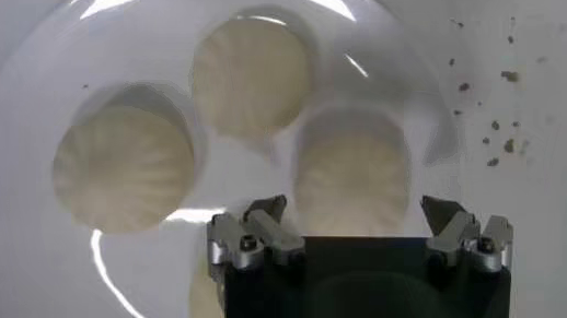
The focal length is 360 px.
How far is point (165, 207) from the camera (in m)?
0.243
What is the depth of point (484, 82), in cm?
28.1
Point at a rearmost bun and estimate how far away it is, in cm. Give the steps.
Pixel: (351, 175)
Opposite edges: (296, 184), (407, 184)
Apparent size = 407 - 296 = 111 px
Real size ≈ 8.2 cm
Distance = focal length · real size / apparent size = 360 · 8.2 / 111 = 26.6 cm
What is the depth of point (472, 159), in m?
0.278
